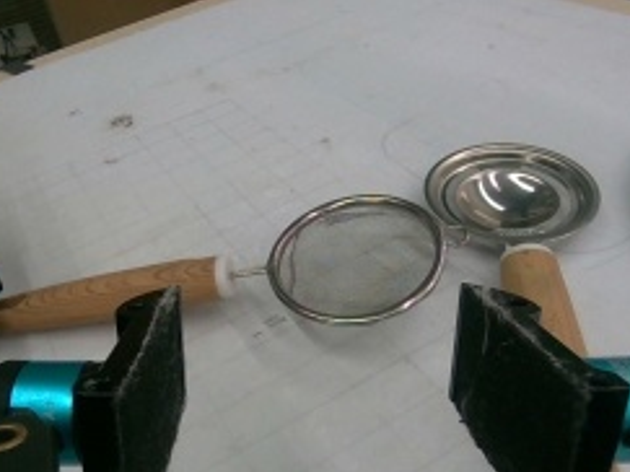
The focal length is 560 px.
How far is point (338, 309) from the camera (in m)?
0.23
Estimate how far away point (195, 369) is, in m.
0.22
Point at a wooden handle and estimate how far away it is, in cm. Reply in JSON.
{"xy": [76, 302], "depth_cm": 23.7}
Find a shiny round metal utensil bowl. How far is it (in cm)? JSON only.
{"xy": [512, 193], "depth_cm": 24.9}
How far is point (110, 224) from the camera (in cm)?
30.9
